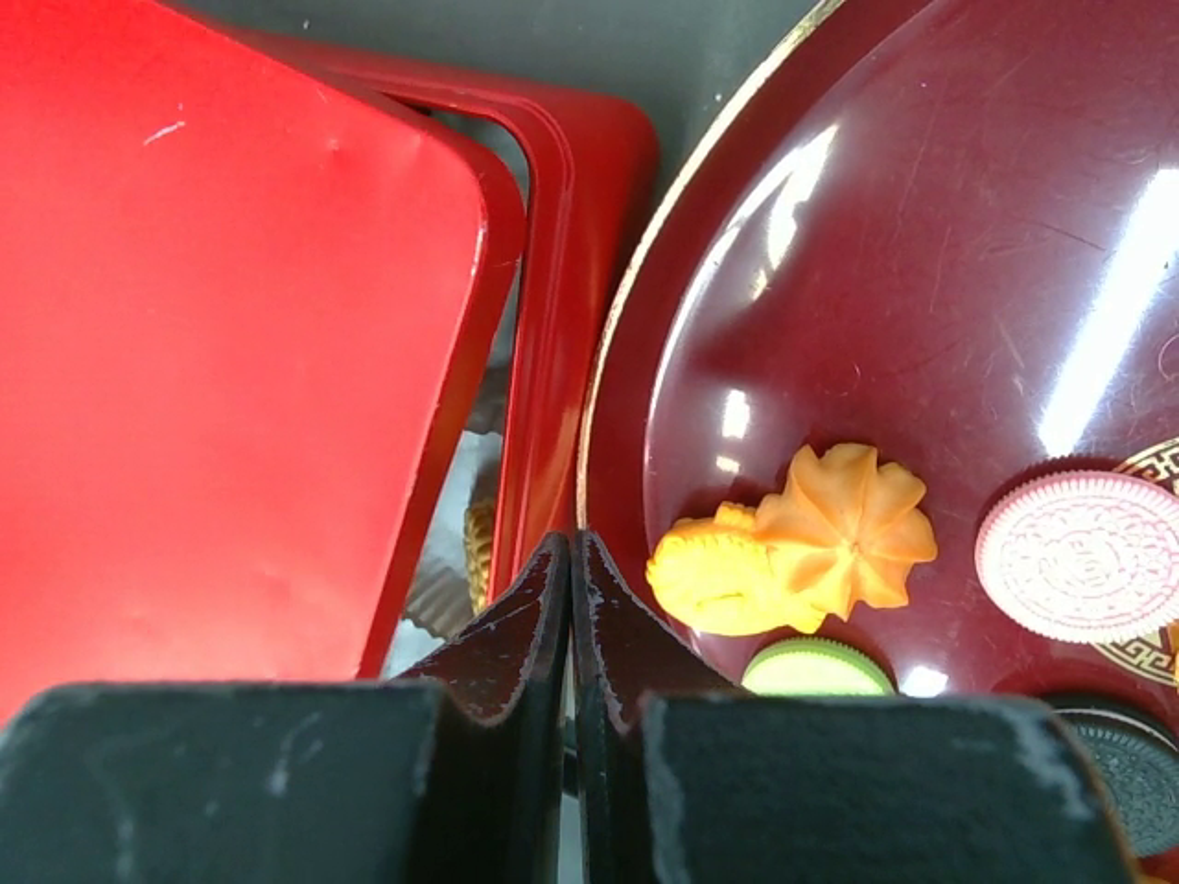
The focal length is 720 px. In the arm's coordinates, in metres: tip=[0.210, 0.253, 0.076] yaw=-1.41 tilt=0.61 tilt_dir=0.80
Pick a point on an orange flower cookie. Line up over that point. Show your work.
Orange flower cookie: pixel (848, 535)
Going straight down, the gripper lands at: (659, 442)
Offset right in the picture ≈ 0.053 m
Offset up in the picture ≈ -0.009 m
Picture right, in the arm's axes = (cos(yaw), sin(yaw)) = (cos(-1.41), sin(-1.41)) = (0.160, -0.987)
Picture up, in the arm's axes = (-sin(yaw), cos(yaw)) = (0.987, 0.160)
Move = offset right × picture right + offset up × picture up = 0.053 × (0.160, -0.987) + (-0.009) × (0.987, 0.160) = (0.000, -0.054) m
Goal = tip + move = (0.210, 0.253) + (0.000, -0.054) = (0.210, 0.199) m
Distance to move = √(0.000² + (-0.054)²) = 0.054 m
Lined up to begin with (within 0.02 m)? 0.054 ≥ 0.02, so no
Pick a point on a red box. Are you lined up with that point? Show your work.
Red box: pixel (573, 185)
Going straight down, the gripper lands at: (659, 442)
Offset right in the picture ≈ -0.001 m
Offset up in the picture ≈ 0.070 m
Picture right, in the arm's axes = (cos(yaw), sin(yaw)) = (cos(-1.41), sin(-1.41)) = (0.160, -0.987)
Picture up, in the arm's axes = (-sin(yaw), cos(yaw)) = (0.987, 0.160)
Move = offset right × picture right + offset up × picture up = -0.001 × (0.160, -0.987) + 0.070 × (0.987, 0.160) = (0.069, 0.012) m
Goal = tip + move = (0.210, 0.253) + (0.069, 0.012) = (0.279, 0.265) m
Distance to move = √(0.069² + 0.012²) = 0.070 m
Lined up (within 0.02 m)? 0.070 ≥ 0.02, so no
